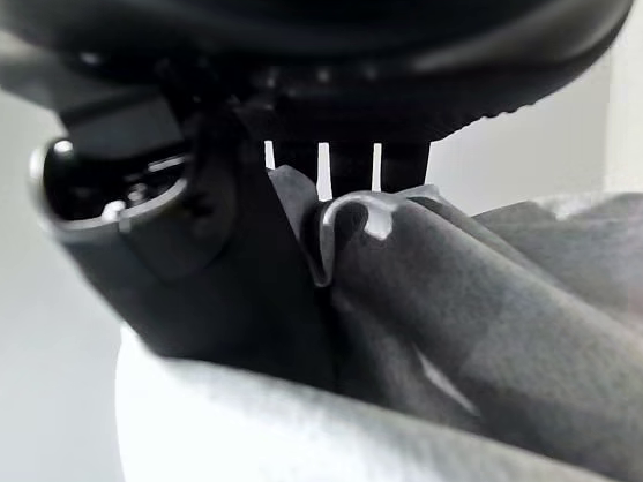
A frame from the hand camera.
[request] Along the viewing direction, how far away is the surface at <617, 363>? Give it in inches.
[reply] The surface at <617, 363> sits about 2.8 inches away.
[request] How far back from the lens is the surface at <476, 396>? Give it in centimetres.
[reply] Somewhere near 7.4 centimetres.
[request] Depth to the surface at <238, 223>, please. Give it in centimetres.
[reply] Approximately 6.2 centimetres.
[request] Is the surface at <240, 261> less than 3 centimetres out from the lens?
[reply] nope
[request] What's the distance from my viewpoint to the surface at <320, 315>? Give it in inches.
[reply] 3.2 inches from the camera.
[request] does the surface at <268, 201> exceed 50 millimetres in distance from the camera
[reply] yep
